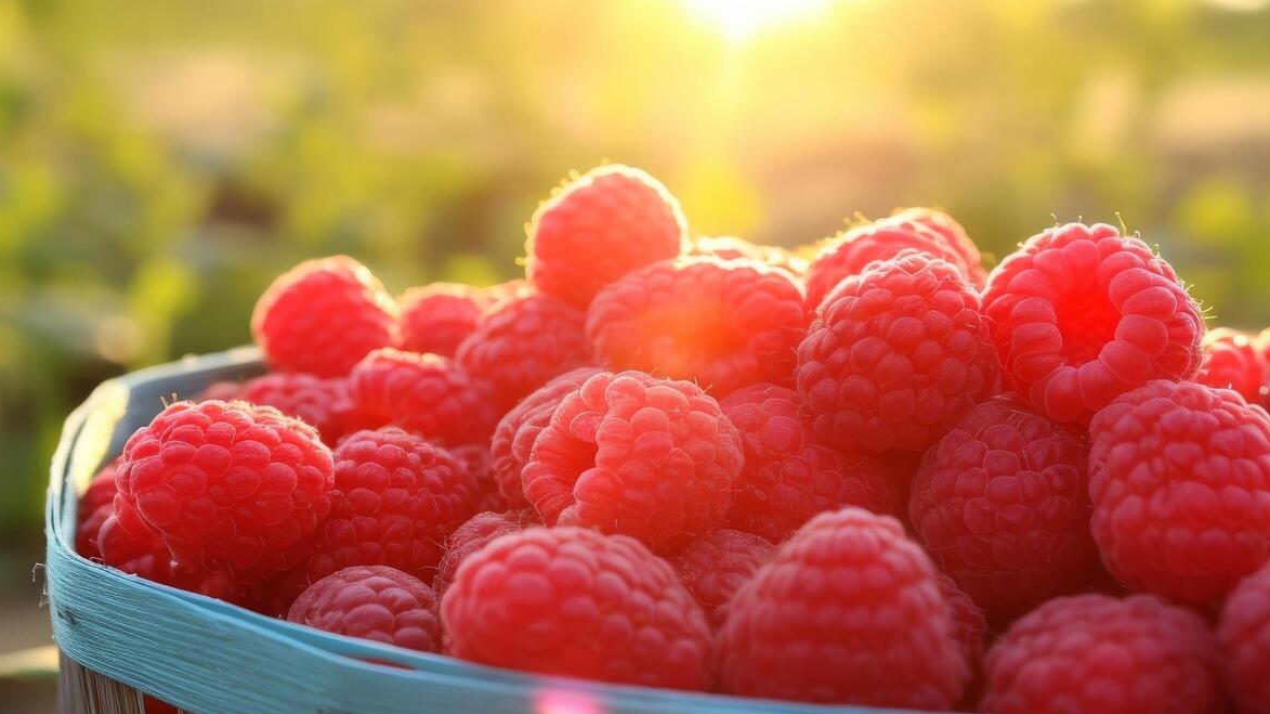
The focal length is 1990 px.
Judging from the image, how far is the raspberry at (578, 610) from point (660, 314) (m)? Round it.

0.04 meters

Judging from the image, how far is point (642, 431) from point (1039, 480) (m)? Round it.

0.03 meters

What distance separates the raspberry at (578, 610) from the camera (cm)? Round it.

Somewhere near 16 centimeters.

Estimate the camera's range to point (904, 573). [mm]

Estimated at 157 millimeters.

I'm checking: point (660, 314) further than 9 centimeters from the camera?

yes

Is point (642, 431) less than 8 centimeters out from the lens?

no

